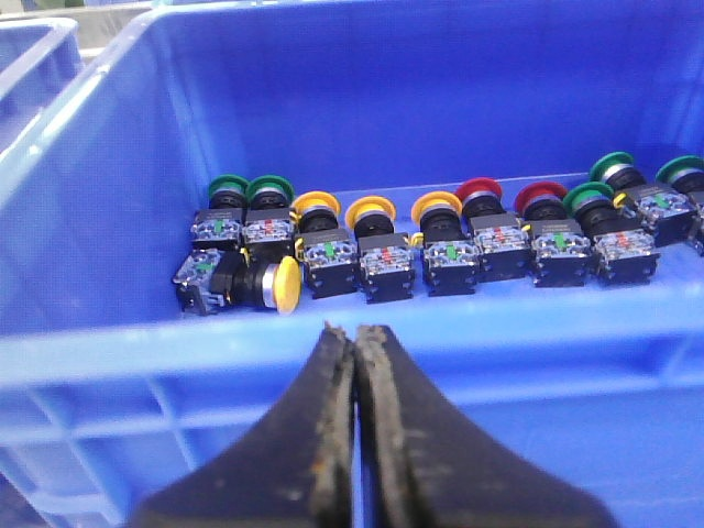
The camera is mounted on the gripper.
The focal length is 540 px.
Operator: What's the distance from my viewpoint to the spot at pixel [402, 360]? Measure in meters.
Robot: Approx. 0.104 meters.
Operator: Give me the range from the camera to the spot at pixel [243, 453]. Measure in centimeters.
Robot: Approx. 7.2 centimeters.
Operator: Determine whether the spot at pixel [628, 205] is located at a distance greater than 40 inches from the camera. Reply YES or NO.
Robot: NO.
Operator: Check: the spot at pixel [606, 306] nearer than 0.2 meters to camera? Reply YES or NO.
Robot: YES.
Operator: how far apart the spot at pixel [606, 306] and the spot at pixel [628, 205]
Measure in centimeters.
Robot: Approx. 29.8 centimeters.
